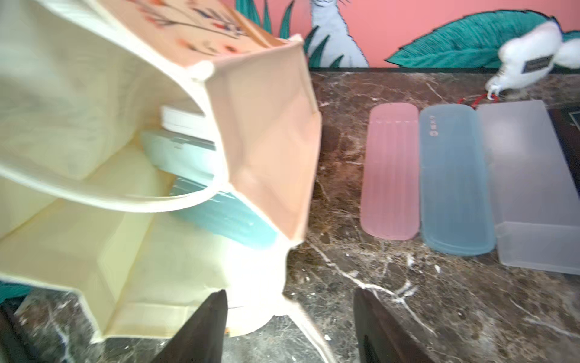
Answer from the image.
What would the pink case located at column 389, row 203 measure tip to tip, in metres? Round it. Answer: 0.22
At what distance from the camera does the blue case located at column 456, row 207 appear, in metres? Round it. Answer: 0.26
Sanity check: how long is the blue case located at column 456, row 207 really, in metres? Round it. Answer: 0.22
Let me know the depth of the pink case located at column 389, row 203. In metres, please. Round it. Answer: 0.29
